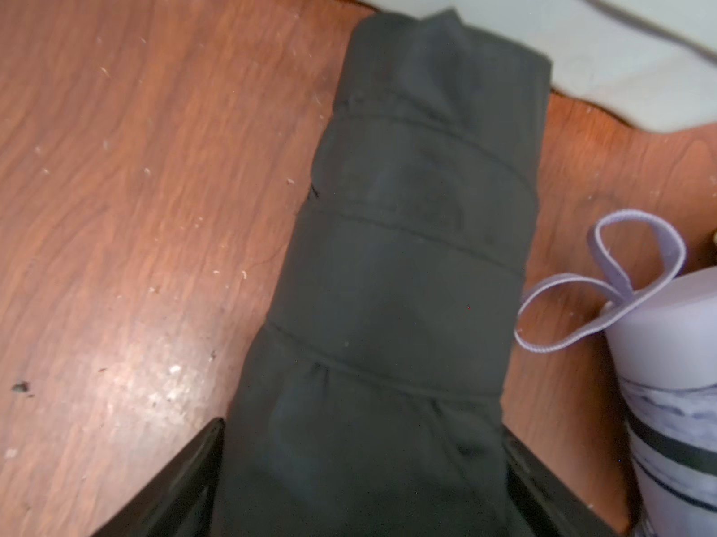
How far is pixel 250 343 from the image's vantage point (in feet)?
0.321

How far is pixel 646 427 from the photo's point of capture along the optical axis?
0.102 metres

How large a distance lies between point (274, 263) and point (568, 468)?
131 millimetres

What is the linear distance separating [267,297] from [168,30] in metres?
0.086

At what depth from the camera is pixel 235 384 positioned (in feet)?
0.319

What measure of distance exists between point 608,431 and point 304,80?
167 millimetres

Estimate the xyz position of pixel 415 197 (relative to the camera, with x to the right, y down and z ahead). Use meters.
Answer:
(0.014, -0.017, 0.075)

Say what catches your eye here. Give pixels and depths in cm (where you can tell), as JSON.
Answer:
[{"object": "lilac umbrella", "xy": [707, 349], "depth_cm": 9.2}, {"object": "dark umbrella", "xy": [405, 278]}]

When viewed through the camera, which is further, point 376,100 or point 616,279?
point 616,279

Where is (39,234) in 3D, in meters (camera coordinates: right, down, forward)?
(-0.096, -0.010, 0.090)

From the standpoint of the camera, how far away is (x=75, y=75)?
91mm

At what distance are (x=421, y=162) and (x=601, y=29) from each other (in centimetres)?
6.1

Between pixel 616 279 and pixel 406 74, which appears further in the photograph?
pixel 616 279

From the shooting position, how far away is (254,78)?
0.323 feet

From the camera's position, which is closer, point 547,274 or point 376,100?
point 376,100

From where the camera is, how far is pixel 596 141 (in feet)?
0.383

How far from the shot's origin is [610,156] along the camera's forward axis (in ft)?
0.386

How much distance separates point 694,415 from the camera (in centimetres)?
9.3
